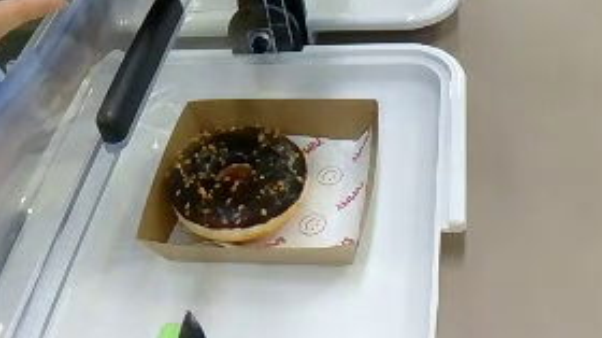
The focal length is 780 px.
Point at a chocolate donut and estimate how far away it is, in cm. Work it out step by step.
Pixel: (237, 179)
Edges: (168, 177), (306, 177)
Span in pixels = 306 − 168 = 138 px
Physical span ≈ 9.1 cm
Depth = focal length × physical span / span in pixels = 780 × 9.1 / 138 = 51.4 cm
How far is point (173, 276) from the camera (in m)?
0.481
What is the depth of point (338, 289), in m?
0.461
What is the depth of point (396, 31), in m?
0.651
